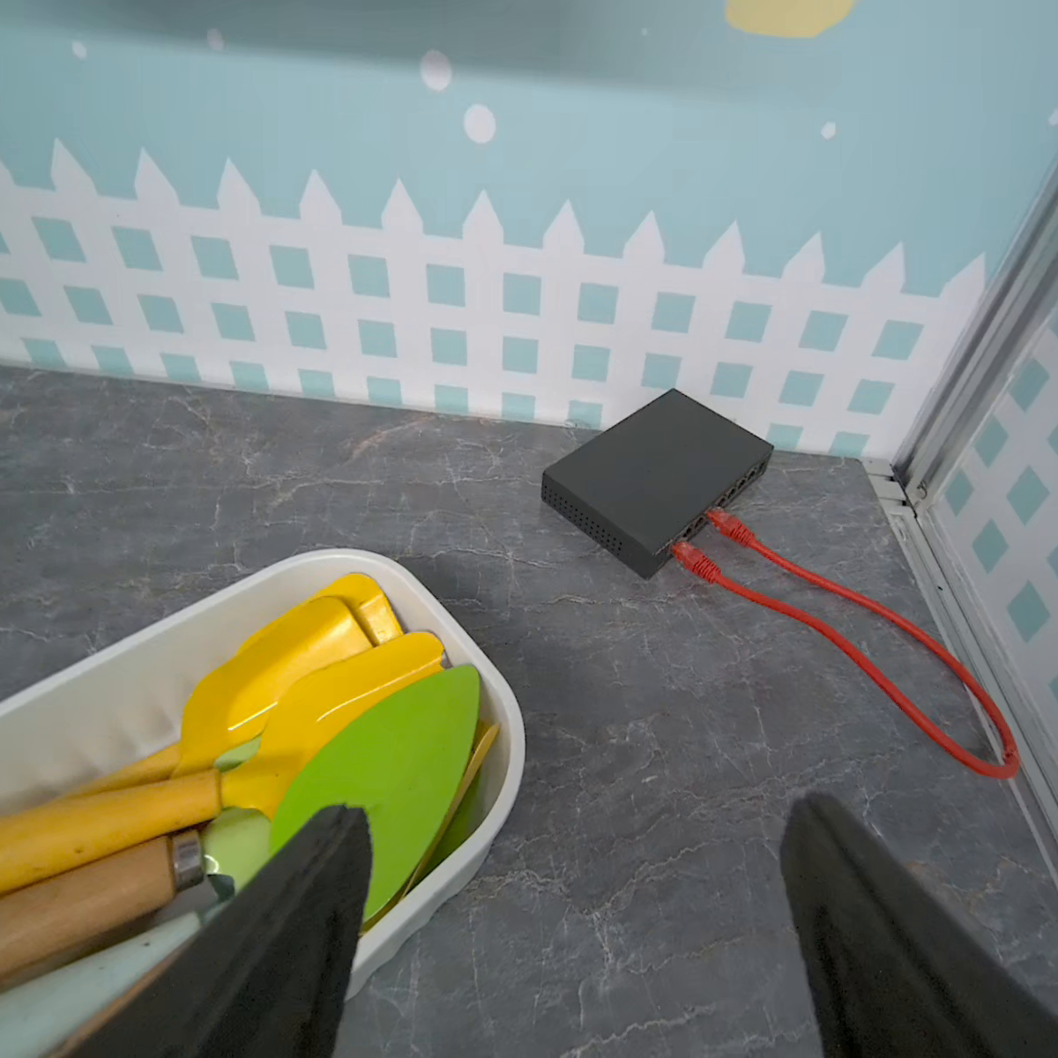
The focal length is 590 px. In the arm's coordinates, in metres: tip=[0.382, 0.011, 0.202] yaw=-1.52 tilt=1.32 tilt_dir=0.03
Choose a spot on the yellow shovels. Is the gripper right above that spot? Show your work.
Yellow shovels: at (290, 659)
Going straight down, the gripper lands: below the picture
Gap right in the picture ≈ -0.125 m
Gap up in the picture ≈ 0.134 m
Picture right, in the arm's axes = (cos(yaw), sin(yaw)) = (cos(-1.52), sin(-1.52)) = (0.051, -0.999)
Picture up, in the arm's axes = (-sin(yaw), cos(yaw)) = (0.999, 0.051)
Move = gap right × picture right + gap up × picture up = -0.125 × (0.051, -0.999) + 0.134 × (0.999, 0.051) = (0.127, 0.132) m
New position = tip + move = (0.382, 0.011) + (0.127, 0.132) = (0.509, 0.143) m
Length of the move = √(0.127² + 0.132²) = 0.183 m
Lined up (within 0.02 m)? 0.183 ≥ 0.02, so no
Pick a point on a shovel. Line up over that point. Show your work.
Shovel: at (333, 701)
Going straight down, the gripper lands: below the picture
Gap right in the picture ≈ -0.100 m
Gap up in the picture ≈ 0.114 m
Picture right, in the arm's axes = (cos(yaw), sin(yaw)) = (cos(-1.52), sin(-1.52)) = (0.051, -0.999)
Picture up, in the arm's axes = (-sin(yaw), cos(yaw)) = (0.999, 0.051)
Move = gap right × picture right + gap up × picture up = -0.100 × (0.051, -0.999) + 0.114 × (0.999, 0.051) = (0.109, 0.106) m
New position = tip + move = (0.382, 0.011) + (0.109, 0.106) = (0.491, 0.117) m
Length of the move = √(0.109² + 0.106²) = 0.152 m
Lined up already (within 0.02 m)? 0.152 ≥ 0.02, so no
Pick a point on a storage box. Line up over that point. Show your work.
Storage box: at (43, 733)
Going straight down, the gripper lands: below the picture
Gap right in the picture ≈ -0.207 m
Gap up in the picture ≈ 0.088 m
Picture right, in the arm's axes = (cos(yaw), sin(yaw)) = (cos(-1.52), sin(-1.52)) = (0.051, -0.999)
Picture up, in the arm's axes = (-sin(yaw), cos(yaw)) = (0.999, 0.051)
Move = gap right × picture right + gap up × picture up = -0.207 × (0.051, -0.999) + 0.088 × (0.999, 0.051) = (0.077, 0.211) m
New position = tip + move = (0.382, 0.011) + (0.077, 0.211) = (0.459, 0.222) m
Length of the move = √(0.077² + 0.211²) = 0.225 m
Lined up already (within 0.02 m)? 0.225 ≥ 0.02, so no
